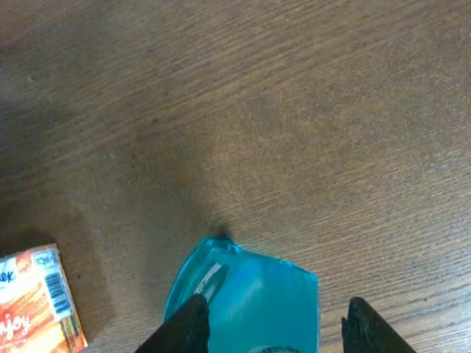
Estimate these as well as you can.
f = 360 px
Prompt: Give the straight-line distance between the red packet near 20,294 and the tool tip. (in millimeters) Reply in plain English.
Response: Distance from the fingertips to the red packet near 20,294: 208 millimeters.

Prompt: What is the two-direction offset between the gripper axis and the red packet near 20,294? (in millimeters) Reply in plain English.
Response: It's 161 millimeters left and 86 millimeters down in the gripper's frame.

